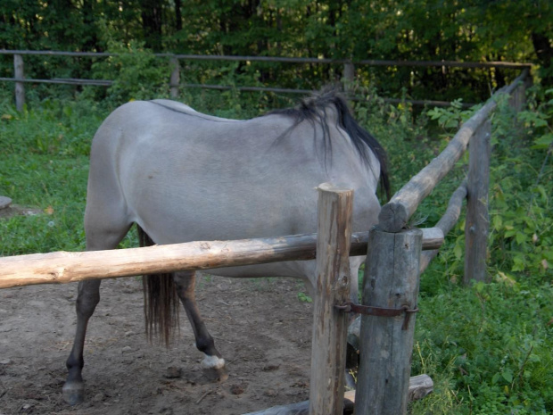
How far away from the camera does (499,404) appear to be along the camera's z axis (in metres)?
2.67

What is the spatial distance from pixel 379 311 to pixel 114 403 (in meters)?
2.06

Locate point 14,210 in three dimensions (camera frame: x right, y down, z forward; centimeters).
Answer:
(-271, 3, 620)

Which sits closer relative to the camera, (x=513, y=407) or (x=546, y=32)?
(x=513, y=407)

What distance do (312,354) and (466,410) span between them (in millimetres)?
1049

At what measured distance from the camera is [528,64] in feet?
29.0

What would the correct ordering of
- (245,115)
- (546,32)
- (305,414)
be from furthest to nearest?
(245,115), (546,32), (305,414)

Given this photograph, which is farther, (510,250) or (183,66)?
(183,66)

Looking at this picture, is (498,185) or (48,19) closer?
(498,185)

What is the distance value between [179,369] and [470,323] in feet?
5.80

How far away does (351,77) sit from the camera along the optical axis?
10820 mm

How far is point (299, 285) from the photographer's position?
16.8ft

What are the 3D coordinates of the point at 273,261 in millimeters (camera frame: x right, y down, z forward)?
(-10, 176, 1965)

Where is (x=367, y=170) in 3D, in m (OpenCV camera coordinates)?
(0.45, -0.18, 3.00)

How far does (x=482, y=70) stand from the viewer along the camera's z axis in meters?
11.8

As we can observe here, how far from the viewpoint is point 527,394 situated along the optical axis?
2812 millimetres

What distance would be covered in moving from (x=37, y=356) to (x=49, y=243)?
168cm

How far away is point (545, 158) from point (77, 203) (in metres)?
4.63

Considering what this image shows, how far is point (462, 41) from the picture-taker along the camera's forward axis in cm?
1115

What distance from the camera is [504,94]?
5473 mm

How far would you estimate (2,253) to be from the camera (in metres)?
5.11

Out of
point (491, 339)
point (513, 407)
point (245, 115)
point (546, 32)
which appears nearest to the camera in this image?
point (513, 407)

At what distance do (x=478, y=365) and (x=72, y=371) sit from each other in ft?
7.51
